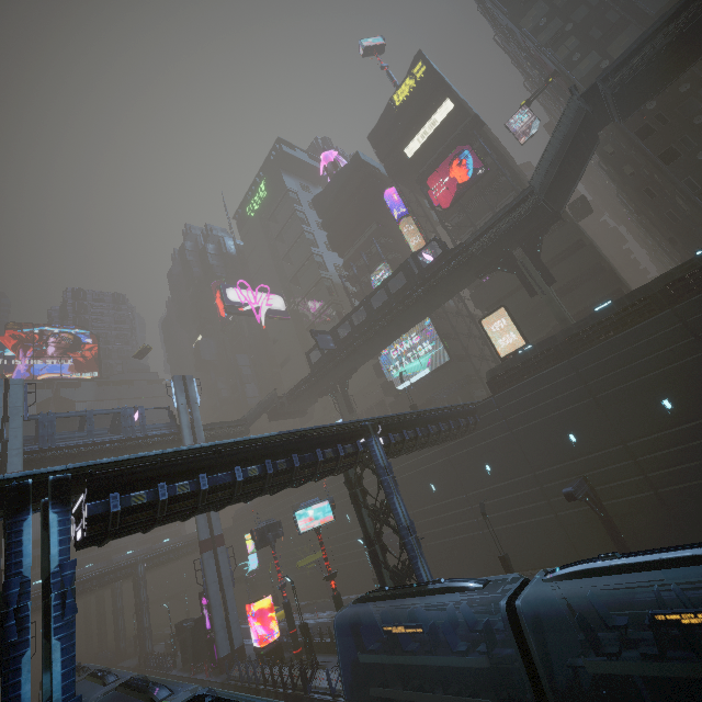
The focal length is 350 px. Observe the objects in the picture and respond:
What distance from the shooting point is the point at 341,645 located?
14.0 meters

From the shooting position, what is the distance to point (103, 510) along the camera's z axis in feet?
34.3

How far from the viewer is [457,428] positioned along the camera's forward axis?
2558cm

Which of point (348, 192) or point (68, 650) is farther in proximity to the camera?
point (348, 192)

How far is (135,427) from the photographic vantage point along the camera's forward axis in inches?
1361

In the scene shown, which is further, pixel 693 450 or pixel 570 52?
pixel 570 52

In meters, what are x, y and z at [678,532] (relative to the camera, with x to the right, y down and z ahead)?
(18.51, 10.26, 19.84)

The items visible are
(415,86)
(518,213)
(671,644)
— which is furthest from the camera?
(415,86)

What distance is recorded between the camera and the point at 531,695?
28.5 ft

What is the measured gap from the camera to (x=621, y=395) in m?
21.7

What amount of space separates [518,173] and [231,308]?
1956 inches

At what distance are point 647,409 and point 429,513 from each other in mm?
18368

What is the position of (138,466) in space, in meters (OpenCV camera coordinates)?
(-6.92, 3.77, 11.45)

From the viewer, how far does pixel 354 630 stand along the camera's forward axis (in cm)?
1459

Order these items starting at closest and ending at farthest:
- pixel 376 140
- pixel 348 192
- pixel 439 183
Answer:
1. pixel 439 183
2. pixel 376 140
3. pixel 348 192

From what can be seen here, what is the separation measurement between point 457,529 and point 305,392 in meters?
24.7

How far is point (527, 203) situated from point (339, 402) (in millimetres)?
28851

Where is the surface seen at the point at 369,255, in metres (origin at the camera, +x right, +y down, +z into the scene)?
(2.76, -14.65, 53.59)

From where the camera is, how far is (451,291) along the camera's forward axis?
113 ft

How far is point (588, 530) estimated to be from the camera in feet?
75.0

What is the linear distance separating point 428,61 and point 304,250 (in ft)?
121

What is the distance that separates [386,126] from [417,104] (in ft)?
17.2

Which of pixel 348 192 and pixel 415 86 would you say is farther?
pixel 348 192
